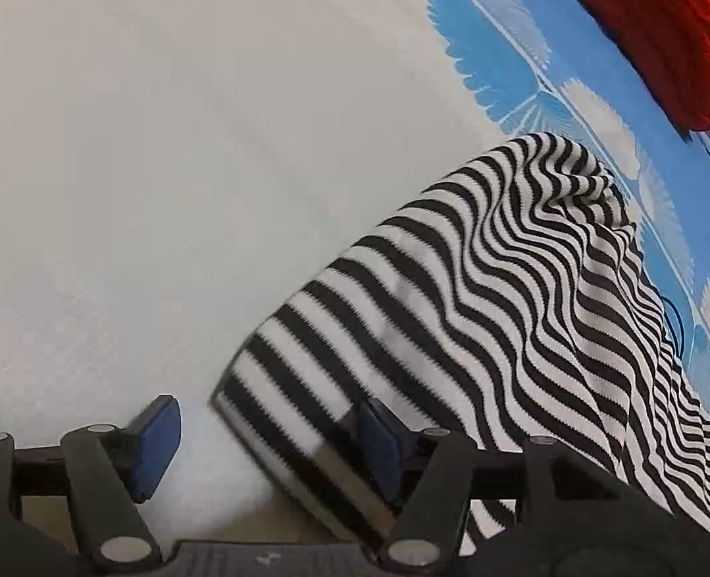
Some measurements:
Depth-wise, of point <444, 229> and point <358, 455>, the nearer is point <358, 455>.
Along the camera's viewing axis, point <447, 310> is 184 millimeters out.
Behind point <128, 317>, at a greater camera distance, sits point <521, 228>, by 85 millimeters.
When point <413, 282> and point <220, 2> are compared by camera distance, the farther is point <220, 2>.
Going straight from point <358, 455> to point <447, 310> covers 63 millimeters.
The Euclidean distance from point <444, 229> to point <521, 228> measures 69 millimeters.
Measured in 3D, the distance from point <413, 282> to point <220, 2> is 195 millimeters.
